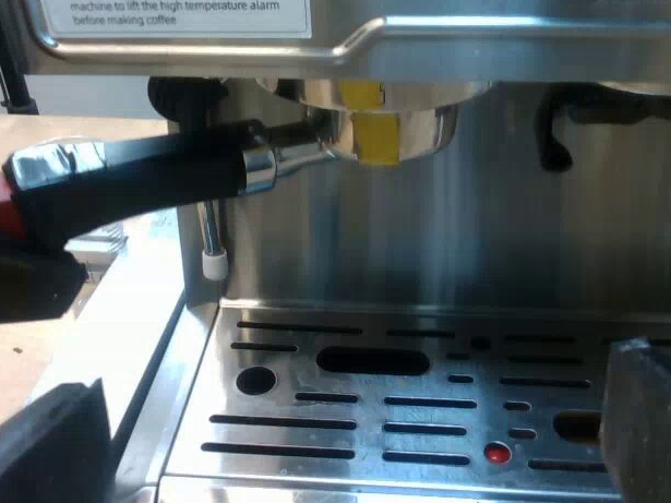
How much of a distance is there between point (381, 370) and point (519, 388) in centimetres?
6.6

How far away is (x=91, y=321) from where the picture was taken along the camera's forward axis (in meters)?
0.365

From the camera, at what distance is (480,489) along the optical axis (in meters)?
0.270

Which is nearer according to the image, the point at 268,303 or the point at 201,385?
the point at 201,385

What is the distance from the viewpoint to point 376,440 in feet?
0.951

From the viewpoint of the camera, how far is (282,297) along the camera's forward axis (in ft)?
1.197

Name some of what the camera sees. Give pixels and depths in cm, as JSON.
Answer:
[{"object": "drip tray", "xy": [420, 423], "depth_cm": 29.7}, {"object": "machine", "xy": [475, 40], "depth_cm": 17.2}]

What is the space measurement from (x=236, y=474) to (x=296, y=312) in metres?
0.104

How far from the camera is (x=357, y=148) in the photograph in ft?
0.804

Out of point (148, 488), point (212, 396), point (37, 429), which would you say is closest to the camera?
point (37, 429)

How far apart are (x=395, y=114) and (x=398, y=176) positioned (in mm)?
95

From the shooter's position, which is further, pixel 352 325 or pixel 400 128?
pixel 352 325

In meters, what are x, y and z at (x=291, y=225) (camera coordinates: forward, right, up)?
(0.341, -0.022, 0.013)

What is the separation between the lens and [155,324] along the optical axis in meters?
0.362

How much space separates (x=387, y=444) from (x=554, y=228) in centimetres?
13.4

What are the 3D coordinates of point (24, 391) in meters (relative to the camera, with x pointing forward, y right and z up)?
(0.393, -0.181, -0.082)

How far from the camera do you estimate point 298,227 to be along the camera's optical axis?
1.120ft

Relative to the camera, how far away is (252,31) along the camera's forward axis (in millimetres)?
175
